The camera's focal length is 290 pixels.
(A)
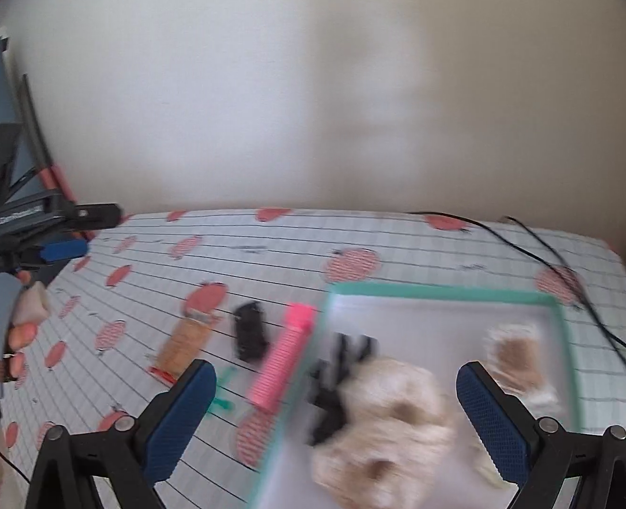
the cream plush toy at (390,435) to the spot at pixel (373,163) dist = 0.404 metres
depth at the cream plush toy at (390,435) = 0.138 metres
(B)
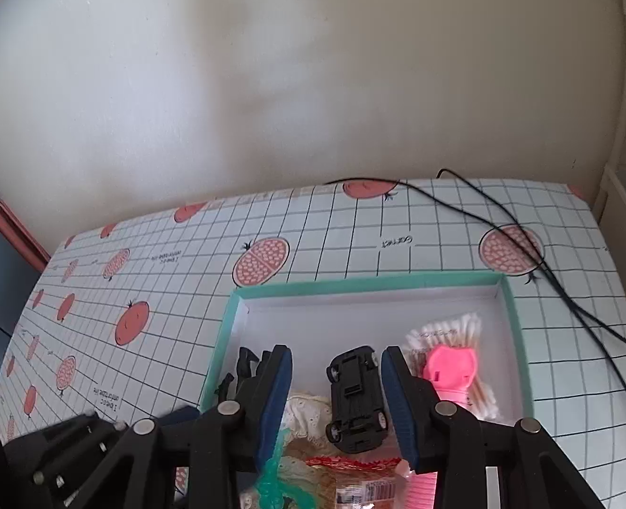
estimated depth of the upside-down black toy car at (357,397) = 0.157 metres
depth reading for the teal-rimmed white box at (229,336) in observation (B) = 0.234 metres
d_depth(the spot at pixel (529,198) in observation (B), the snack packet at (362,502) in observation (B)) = 0.143 metres
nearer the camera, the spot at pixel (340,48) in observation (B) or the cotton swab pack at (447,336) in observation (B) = the cotton swab pack at (447,336) in observation (B)
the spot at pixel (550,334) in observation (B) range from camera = 0.162 metres
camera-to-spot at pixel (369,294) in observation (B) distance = 0.225 metres
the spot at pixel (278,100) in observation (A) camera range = 0.445 metres
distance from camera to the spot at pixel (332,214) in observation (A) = 0.446 metres
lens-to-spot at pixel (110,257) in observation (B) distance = 0.458 metres
